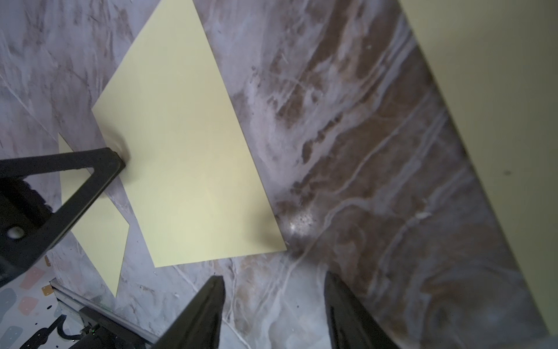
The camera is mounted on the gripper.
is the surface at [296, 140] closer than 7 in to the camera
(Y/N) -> Y
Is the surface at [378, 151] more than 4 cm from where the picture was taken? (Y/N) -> Y
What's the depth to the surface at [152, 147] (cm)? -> Approximately 14.3 cm
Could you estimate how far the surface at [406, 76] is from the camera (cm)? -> Approximately 6.5 cm
